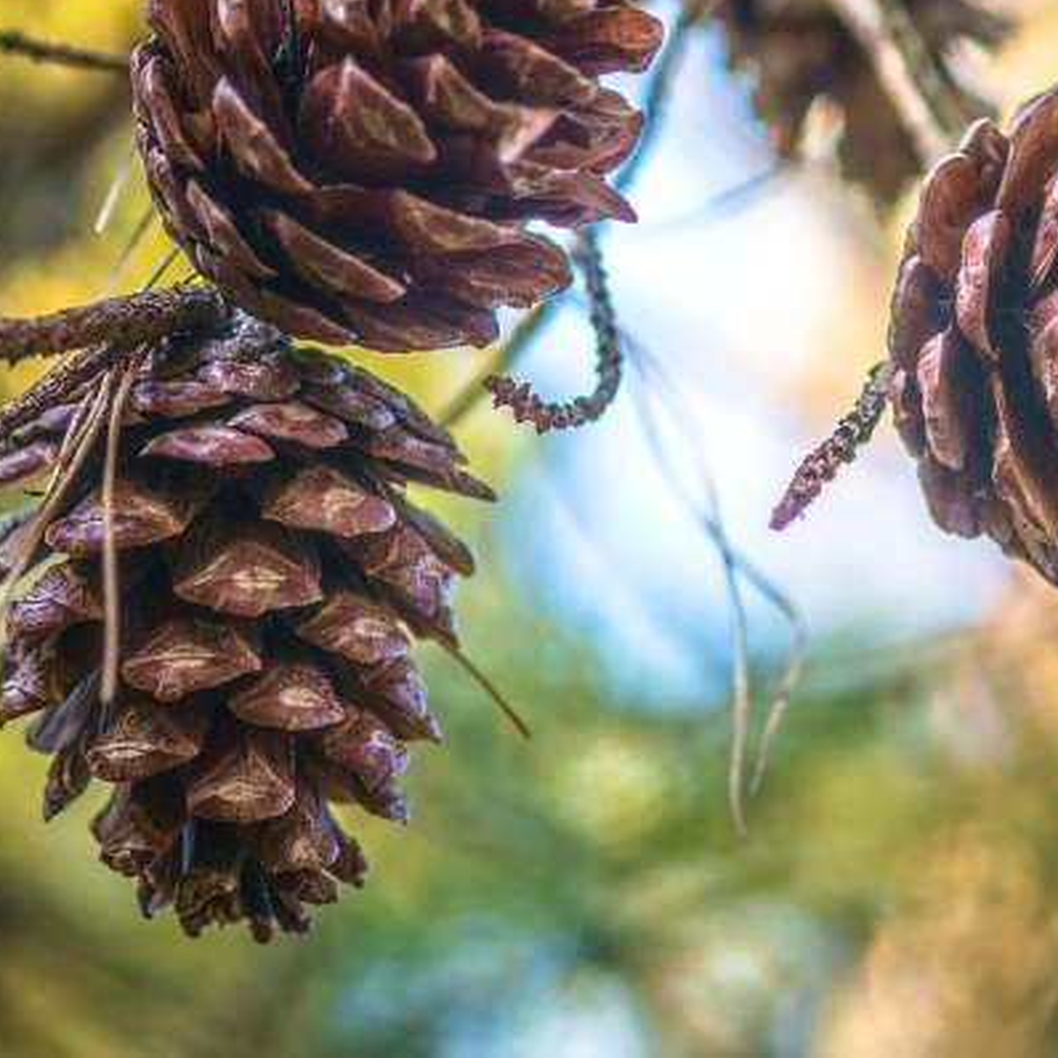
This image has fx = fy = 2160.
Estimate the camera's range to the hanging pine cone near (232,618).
Approximately 256 millimetres

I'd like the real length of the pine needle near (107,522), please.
Approximately 37 millimetres

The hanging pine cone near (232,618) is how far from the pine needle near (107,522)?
Approximately 26 millimetres

